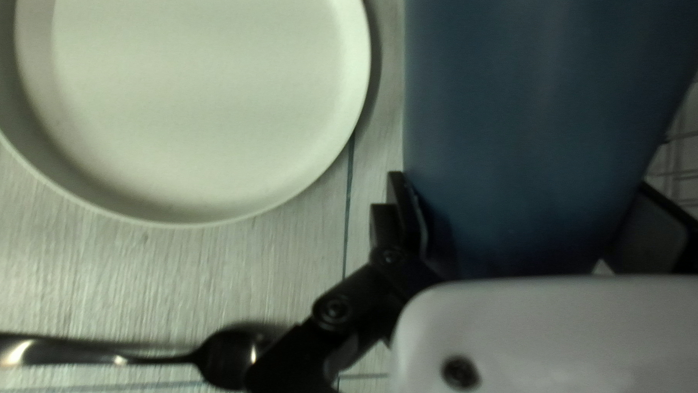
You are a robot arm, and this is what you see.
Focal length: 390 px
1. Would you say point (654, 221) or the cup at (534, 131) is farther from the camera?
point (654, 221)
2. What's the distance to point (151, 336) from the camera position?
~26.1 centimetres
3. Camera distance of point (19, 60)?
~25.2 centimetres
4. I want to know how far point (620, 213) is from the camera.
~11.1 centimetres
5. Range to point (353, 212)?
~30.7 centimetres
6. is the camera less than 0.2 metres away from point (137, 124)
no
